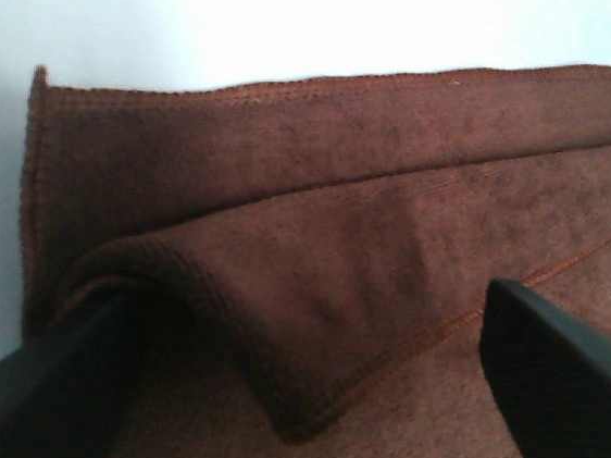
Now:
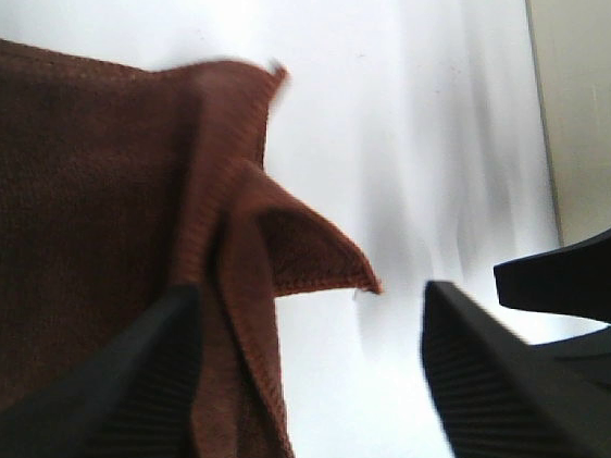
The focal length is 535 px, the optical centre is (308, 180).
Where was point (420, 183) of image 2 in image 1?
out of view
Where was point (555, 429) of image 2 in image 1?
on the gripper
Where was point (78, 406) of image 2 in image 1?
on the gripper
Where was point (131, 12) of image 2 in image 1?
out of view
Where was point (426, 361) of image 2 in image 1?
on the gripper
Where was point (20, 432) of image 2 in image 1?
on the gripper
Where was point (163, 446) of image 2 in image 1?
on the gripper
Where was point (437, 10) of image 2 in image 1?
out of view
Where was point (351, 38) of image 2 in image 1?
out of view
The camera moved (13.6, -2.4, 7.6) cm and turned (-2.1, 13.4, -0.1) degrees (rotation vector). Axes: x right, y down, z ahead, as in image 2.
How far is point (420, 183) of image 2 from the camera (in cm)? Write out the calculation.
Match in image 1: out of view, so can't triangulate
Estimated depth ≈ 28.9 cm
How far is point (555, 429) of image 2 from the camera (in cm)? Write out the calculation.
Match in image 1: it moves with the camera, so can't triangulate
Estimated depth ≈ 6.6 cm
